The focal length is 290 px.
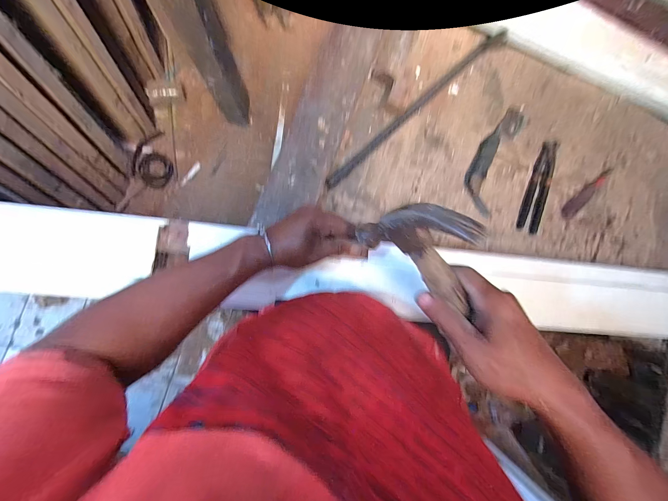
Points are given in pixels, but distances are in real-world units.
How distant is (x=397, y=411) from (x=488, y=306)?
0.120m

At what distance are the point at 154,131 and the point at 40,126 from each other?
460 millimetres

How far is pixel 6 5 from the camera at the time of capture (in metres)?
0.616

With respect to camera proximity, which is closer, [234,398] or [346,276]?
[234,398]

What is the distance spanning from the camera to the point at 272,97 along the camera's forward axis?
4.016 ft

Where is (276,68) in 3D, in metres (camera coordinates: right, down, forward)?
(-0.255, -0.800, 1.263)

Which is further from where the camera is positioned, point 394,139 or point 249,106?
point 249,106

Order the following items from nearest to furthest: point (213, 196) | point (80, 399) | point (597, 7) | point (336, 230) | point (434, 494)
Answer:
point (434, 494) < point (80, 399) < point (336, 230) < point (597, 7) < point (213, 196)

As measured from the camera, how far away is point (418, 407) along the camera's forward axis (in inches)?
8.99

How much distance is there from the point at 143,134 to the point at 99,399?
1.198 meters

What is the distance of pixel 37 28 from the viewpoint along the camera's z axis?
686 millimetres

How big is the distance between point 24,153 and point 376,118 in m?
0.903

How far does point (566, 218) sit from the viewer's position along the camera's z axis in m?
0.650

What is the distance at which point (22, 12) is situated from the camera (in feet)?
2.126

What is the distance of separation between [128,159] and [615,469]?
56.65 inches

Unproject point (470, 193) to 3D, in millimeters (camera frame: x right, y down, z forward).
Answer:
(292, -122, 615)

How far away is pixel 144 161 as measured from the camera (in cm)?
115.9

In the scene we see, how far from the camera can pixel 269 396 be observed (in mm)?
221

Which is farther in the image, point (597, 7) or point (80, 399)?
point (597, 7)

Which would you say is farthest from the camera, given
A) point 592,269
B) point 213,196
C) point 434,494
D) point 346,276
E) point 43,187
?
point 213,196

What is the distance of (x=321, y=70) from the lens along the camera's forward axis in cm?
56.0

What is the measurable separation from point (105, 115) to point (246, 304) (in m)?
0.945

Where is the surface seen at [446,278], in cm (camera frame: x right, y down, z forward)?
(10.9, 2.7, 27.6)
